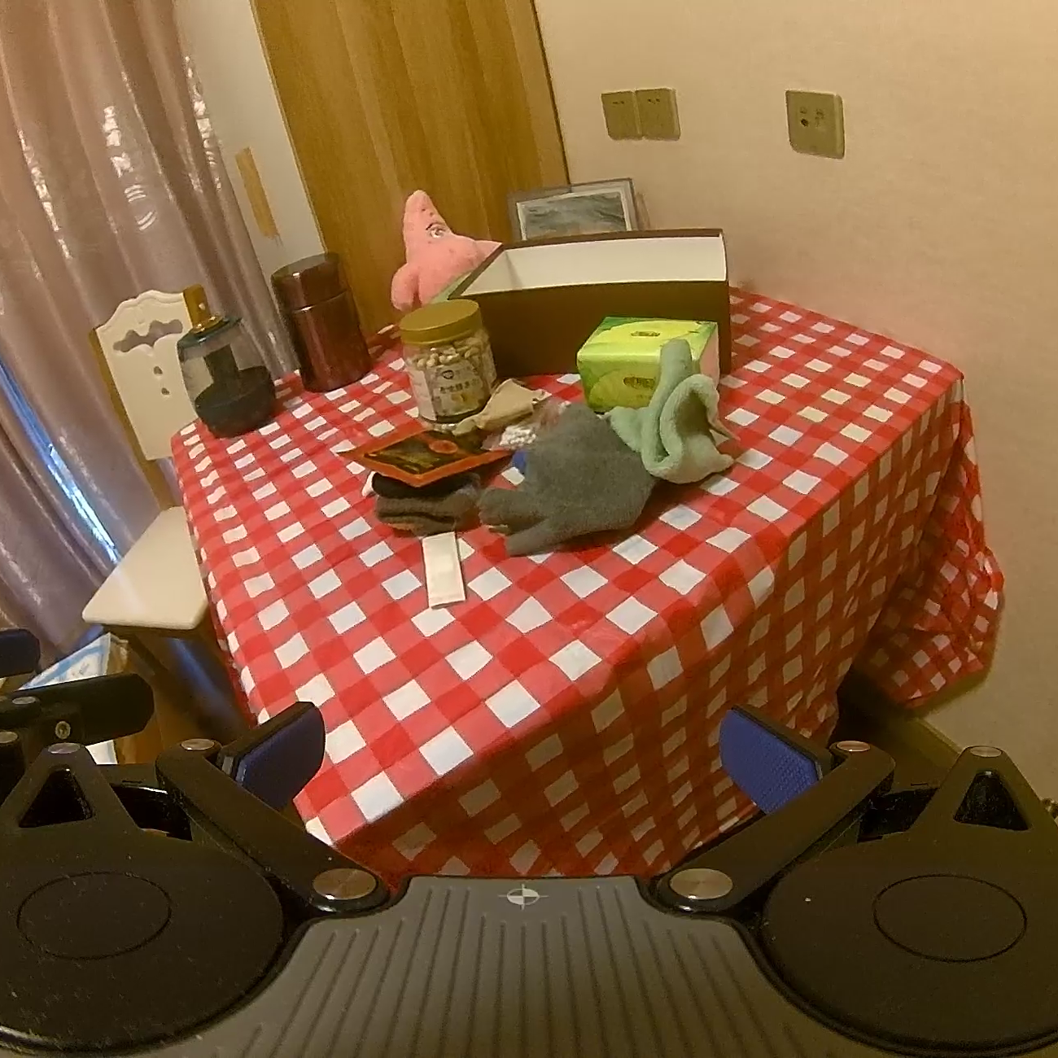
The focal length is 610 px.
- If the nut jar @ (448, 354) and the green tissue pack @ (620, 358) were both pushed rightward across the camera's view, which of the green tissue pack or the nut jar would be in the lead?
Options: the nut jar | the green tissue pack
- the green tissue pack
- A guess about which side of the green tissue pack the nut jar is on turned out correct. Which side was guessed, right or left?
Options: right | left
- left
